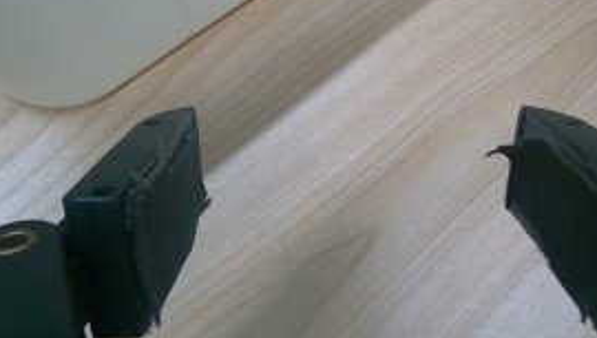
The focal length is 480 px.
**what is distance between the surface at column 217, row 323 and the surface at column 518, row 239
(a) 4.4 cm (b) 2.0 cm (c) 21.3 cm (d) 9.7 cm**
d

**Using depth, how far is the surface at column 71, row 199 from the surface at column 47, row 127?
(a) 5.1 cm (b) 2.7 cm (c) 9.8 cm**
c

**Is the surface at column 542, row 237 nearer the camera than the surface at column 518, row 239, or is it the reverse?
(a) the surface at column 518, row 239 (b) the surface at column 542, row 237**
b

